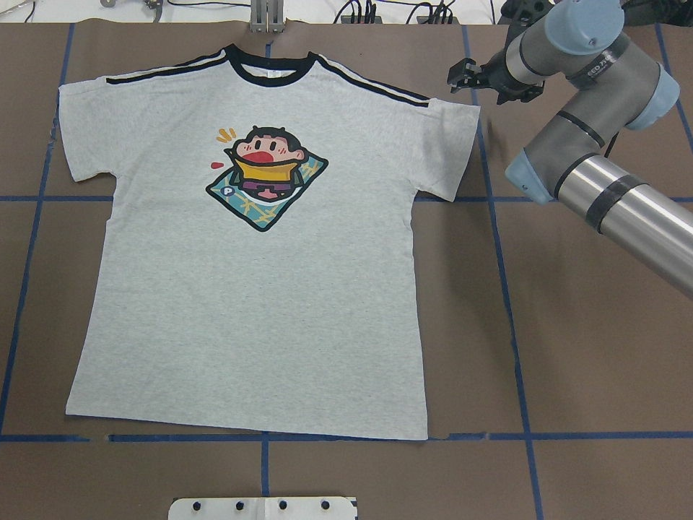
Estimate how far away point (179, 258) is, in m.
0.854
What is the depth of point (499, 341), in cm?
81.6
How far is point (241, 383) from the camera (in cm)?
78.3
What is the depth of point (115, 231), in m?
0.869
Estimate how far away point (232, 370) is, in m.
0.789
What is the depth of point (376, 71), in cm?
100.0
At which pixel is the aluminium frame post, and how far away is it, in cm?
(266, 15), 99.0 cm
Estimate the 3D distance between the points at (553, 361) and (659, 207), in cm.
31.4
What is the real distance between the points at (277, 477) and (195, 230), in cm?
41.9
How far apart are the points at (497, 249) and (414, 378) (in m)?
0.271
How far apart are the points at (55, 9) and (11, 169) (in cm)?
50.8
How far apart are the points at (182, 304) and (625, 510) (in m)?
0.727
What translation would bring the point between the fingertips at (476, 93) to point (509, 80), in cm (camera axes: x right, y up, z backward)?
-1.2, -3.2, 15.6
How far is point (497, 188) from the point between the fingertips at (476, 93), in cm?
17.8
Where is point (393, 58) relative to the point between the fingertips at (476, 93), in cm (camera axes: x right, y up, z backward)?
-13.2, 10.2, -9.4
